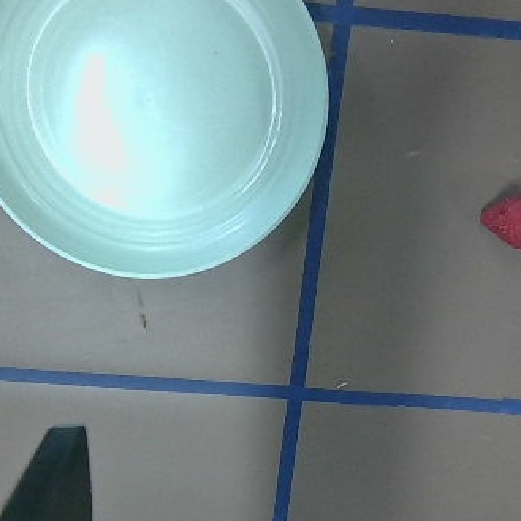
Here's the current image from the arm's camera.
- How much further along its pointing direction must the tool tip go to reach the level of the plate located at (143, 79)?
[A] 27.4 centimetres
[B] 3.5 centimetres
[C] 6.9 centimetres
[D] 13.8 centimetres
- [A] 27.4 centimetres
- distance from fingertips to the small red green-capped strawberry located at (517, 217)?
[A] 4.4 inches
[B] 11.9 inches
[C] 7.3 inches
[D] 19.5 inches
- [B] 11.9 inches
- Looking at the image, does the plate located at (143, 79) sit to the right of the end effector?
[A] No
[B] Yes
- [A] No
